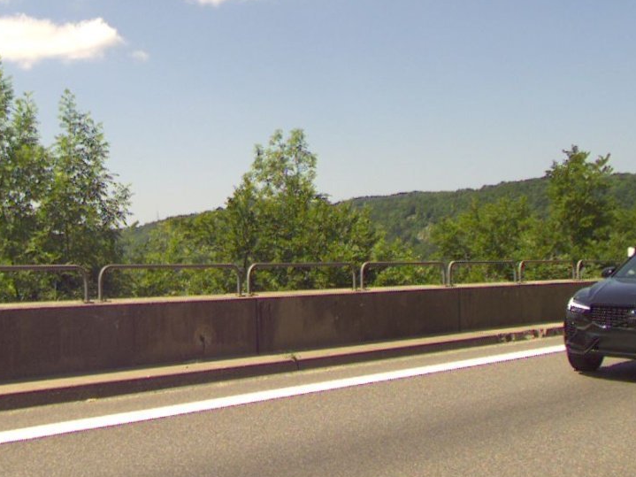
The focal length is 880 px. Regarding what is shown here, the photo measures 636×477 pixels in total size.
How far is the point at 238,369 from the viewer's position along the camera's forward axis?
9996 millimetres

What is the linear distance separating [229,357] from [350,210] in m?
14.0

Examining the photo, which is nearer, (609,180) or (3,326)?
(3,326)

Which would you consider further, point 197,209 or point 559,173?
point 559,173

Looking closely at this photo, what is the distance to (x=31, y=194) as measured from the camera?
16.1m

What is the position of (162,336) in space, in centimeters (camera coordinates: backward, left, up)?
(-992, 176, -109)

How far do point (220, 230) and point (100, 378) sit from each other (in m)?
15.4

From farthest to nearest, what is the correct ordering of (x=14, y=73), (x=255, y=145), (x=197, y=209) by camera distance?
(x=255, y=145)
(x=197, y=209)
(x=14, y=73)

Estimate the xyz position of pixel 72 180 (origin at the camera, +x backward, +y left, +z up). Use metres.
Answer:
(-16.42, 4.67, 1.07)

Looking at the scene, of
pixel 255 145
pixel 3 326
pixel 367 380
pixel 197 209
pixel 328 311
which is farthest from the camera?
pixel 255 145

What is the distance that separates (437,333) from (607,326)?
3.28 meters

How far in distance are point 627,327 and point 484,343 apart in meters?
3.29

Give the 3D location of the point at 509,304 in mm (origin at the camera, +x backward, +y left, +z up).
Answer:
(-16453, -3180, -1110)

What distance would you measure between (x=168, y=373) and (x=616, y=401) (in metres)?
4.39

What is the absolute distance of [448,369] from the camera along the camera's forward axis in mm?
11308

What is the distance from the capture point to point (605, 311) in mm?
11363

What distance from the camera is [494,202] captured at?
38078mm

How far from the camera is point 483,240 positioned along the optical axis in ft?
116

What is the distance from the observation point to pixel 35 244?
1481 cm

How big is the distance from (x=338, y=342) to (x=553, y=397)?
3.66 m

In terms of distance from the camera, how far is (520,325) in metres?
15.9

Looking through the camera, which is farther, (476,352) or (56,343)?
(476,352)

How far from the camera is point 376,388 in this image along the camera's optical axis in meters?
9.61
